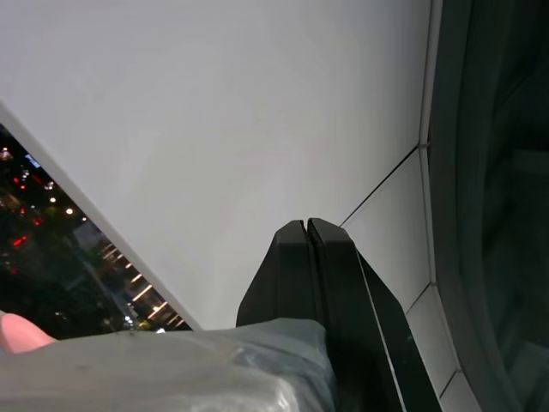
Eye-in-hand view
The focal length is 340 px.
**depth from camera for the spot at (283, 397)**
61 mm

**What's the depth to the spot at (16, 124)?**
704 mm

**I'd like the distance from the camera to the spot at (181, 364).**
66 mm

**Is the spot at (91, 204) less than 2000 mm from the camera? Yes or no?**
yes

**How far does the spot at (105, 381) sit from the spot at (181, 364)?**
14 mm

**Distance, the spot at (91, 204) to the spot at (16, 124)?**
230 mm

